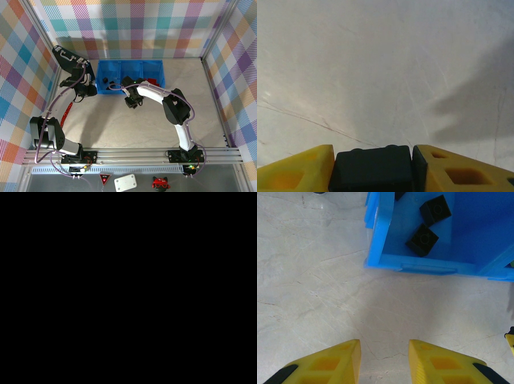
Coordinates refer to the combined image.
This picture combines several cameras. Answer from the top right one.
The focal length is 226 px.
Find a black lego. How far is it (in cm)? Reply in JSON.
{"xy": [372, 172], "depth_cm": 7.9}
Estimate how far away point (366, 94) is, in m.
0.114
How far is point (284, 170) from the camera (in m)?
0.070
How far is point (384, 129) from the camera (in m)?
0.120
